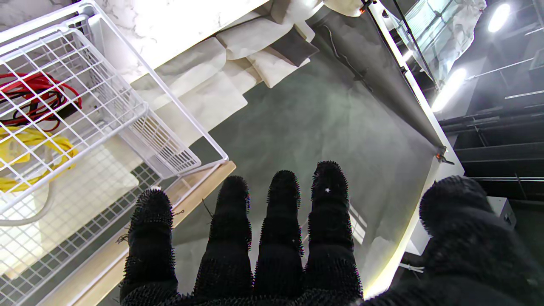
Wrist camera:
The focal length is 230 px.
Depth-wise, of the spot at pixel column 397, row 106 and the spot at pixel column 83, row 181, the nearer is the spot at pixel column 83, row 181.
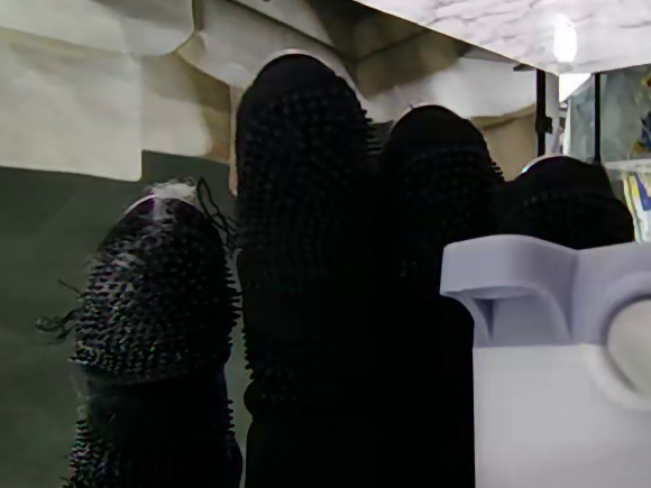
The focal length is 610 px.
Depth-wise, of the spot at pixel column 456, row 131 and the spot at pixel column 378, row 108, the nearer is the spot at pixel column 456, row 131.
